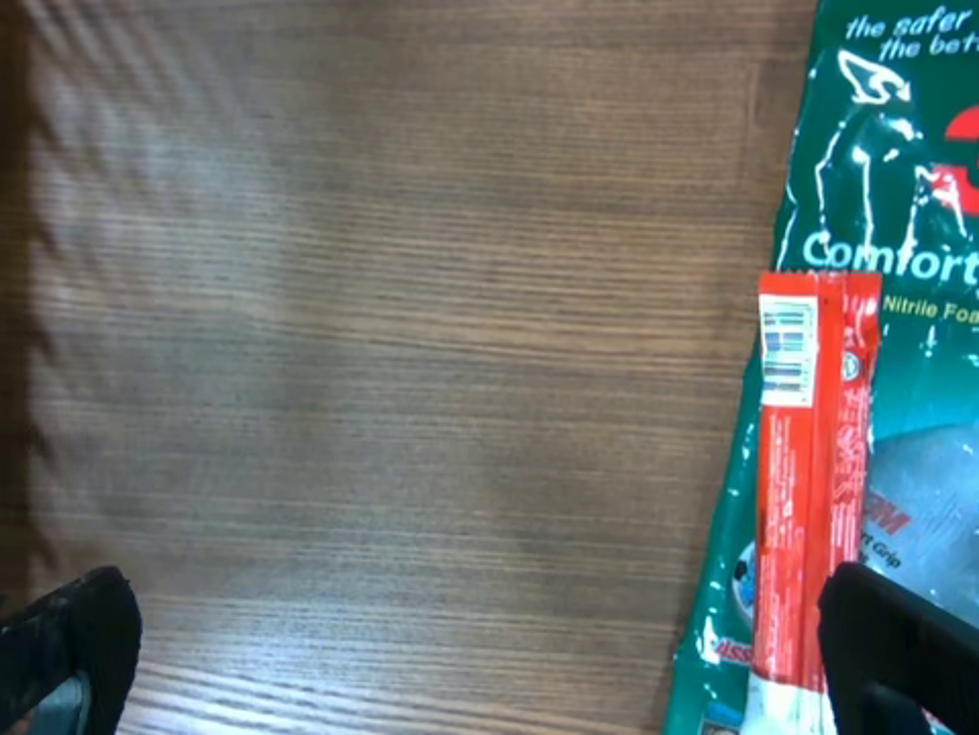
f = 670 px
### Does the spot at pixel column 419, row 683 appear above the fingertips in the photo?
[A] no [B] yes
A

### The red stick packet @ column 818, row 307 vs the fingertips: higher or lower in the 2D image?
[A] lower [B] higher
B

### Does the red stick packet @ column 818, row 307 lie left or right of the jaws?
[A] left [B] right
B

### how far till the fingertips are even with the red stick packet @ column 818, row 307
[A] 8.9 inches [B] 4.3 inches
B

